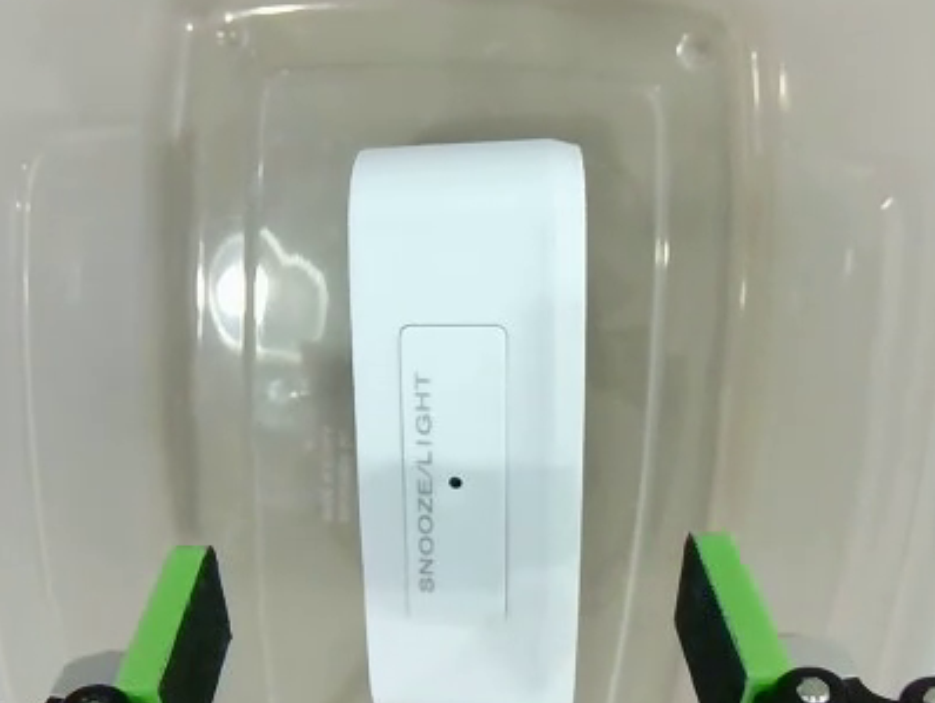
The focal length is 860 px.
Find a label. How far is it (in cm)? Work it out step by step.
Location: (452, 365)
Opposite edges: (405, 473), (506, 473)
Apparent span = 506 - 405 = 101 px
Real span ≈ 2.1 cm
Distance = focal length × real span / apparent span = 860 × 2.1 / 101 = 17.9 cm
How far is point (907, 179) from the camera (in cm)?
15.8
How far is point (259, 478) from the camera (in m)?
0.253
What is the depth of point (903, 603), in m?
0.160
